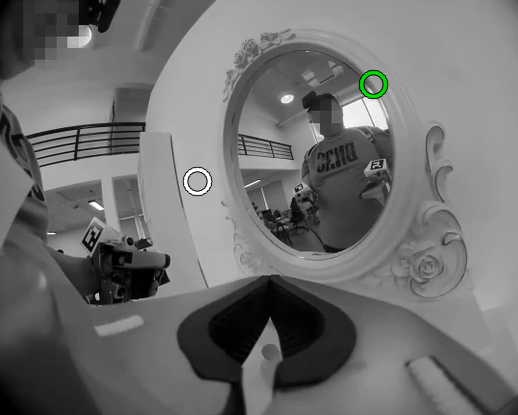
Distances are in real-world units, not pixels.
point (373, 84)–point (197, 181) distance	0.808 m
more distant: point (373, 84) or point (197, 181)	point (197, 181)
